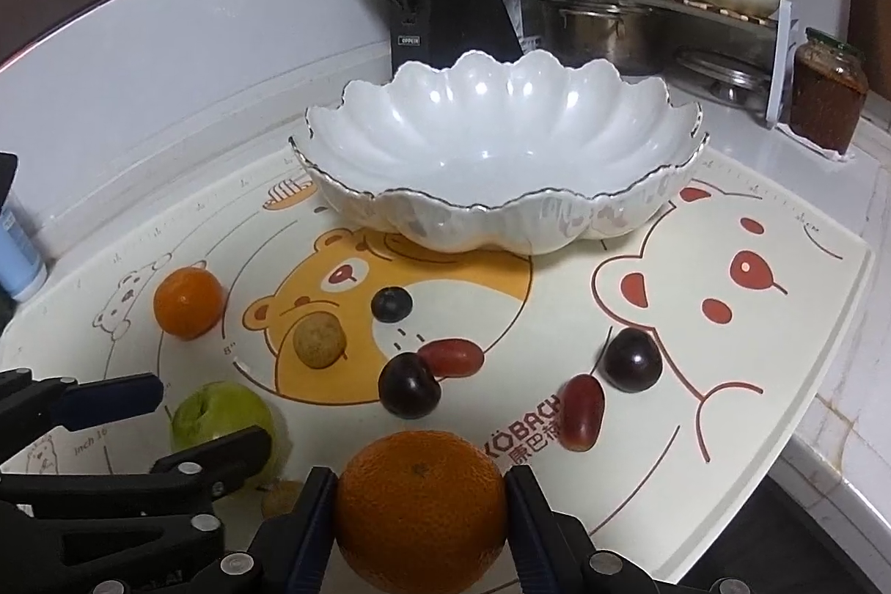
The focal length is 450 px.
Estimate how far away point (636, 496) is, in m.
0.16
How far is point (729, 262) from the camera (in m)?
0.23
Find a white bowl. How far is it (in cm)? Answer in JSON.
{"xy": [529, 157], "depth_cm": 33.1}
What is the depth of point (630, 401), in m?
0.19
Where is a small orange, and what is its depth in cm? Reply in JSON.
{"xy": [419, 497], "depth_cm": 10.1}
